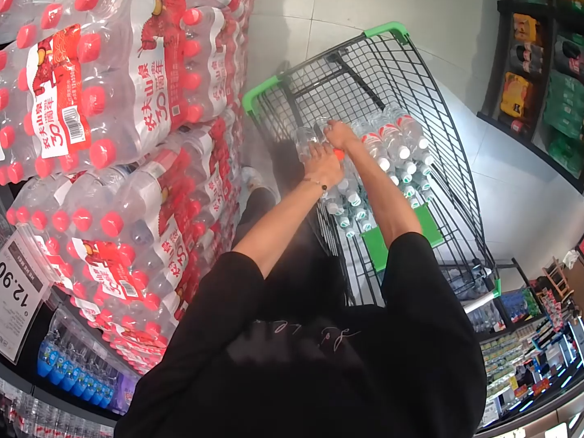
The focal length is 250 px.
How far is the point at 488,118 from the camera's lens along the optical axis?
0.99 meters

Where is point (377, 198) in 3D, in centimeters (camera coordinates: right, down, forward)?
(16.1, -3.8, 45.2)

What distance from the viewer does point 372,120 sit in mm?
716

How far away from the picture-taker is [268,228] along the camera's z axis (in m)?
0.39

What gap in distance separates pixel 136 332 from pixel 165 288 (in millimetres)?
139

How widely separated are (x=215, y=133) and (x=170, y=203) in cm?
25.1

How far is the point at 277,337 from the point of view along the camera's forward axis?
27.6cm

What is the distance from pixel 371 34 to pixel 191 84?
1.078 ft

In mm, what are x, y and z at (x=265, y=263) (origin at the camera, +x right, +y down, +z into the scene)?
(-41, 69, 384)

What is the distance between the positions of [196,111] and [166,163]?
110 millimetres

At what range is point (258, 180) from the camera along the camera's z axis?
4.037 feet

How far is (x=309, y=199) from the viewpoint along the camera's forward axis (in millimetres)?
462

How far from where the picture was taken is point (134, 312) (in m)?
0.41

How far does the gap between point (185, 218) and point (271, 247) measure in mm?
198

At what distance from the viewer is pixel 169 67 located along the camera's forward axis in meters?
0.27

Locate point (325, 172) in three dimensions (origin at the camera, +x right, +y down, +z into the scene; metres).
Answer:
(0.071, -0.098, 0.519)

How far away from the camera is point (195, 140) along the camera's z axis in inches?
19.15
